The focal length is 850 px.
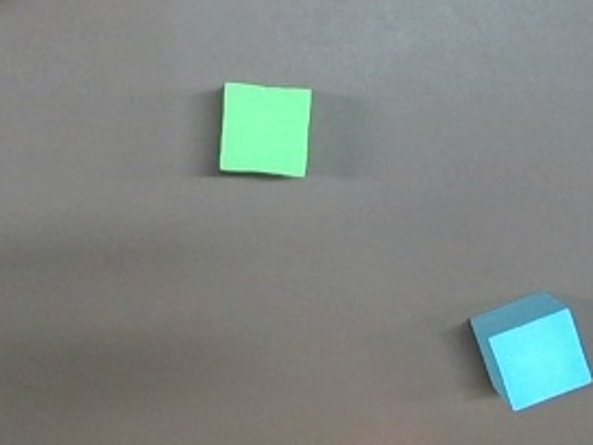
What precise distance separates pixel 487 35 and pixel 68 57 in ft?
1.01

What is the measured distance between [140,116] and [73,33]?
0.255 feet

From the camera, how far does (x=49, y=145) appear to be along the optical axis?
0.63 m

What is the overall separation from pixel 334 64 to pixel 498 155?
141 millimetres

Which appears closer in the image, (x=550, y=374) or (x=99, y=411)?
(x=550, y=374)

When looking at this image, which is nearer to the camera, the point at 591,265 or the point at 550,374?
the point at 550,374

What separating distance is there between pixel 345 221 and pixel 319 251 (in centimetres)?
3.1

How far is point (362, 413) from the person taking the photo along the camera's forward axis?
0.66 meters

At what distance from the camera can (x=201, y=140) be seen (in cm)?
62.9

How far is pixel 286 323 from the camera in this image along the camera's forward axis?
25.63 inches

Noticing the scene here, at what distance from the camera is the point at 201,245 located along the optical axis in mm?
640

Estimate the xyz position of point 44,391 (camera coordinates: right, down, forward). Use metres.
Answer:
(-0.196, 0.132, 0.652)

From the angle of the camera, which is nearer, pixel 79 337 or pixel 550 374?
pixel 550 374

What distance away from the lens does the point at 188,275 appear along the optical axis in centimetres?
64.3

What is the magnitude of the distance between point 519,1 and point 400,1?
8.8 centimetres

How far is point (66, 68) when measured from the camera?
0.62 meters

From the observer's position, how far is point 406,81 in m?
0.63

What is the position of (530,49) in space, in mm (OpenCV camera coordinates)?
(173, -128, 626)

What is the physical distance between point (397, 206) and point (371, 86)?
0.09m

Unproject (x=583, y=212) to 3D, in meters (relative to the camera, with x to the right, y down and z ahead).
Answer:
(0.217, -0.008, 0.646)

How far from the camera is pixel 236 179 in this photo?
0.63 metres
